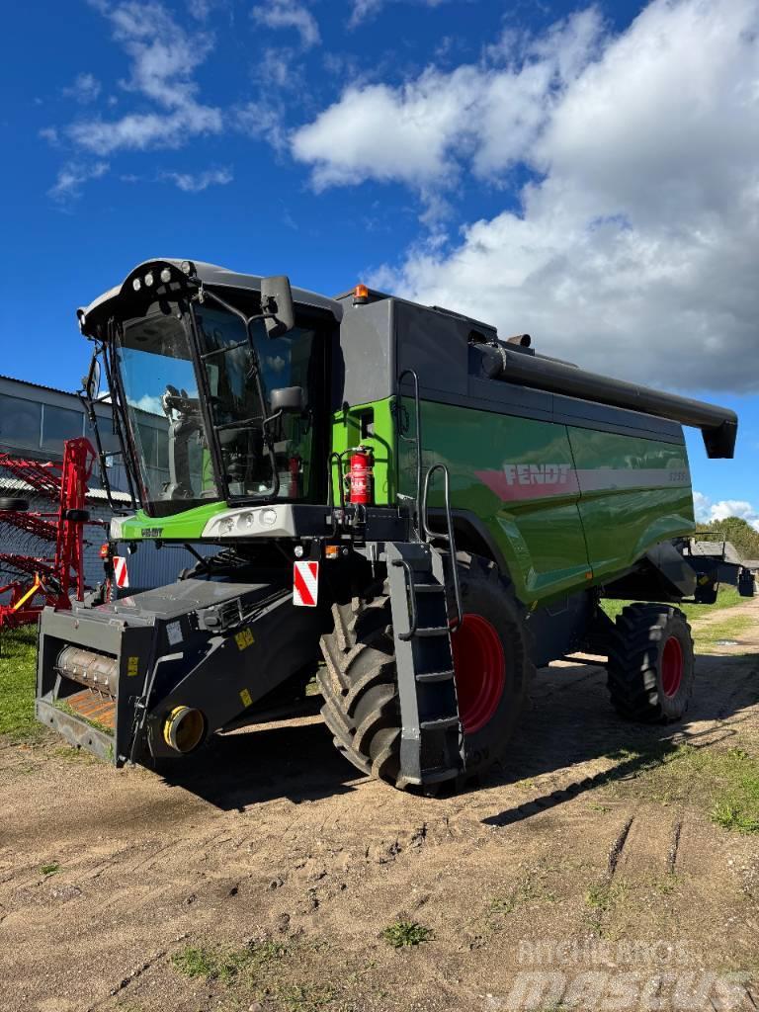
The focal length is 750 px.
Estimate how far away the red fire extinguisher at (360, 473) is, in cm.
496.9
